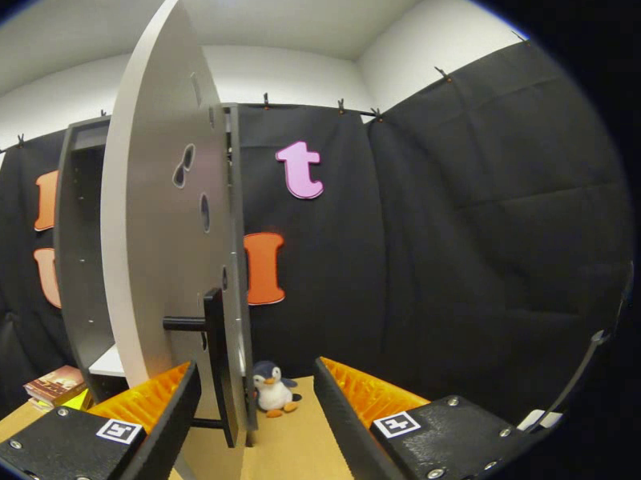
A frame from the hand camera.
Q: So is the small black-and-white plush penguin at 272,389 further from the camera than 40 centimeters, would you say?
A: Yes
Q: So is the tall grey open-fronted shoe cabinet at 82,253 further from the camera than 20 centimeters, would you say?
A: Yes
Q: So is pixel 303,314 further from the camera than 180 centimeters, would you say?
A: No
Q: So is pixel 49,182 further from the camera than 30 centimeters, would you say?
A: Yes
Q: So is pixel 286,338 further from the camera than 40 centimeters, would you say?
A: Yes
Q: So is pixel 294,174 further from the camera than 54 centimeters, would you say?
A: Yes
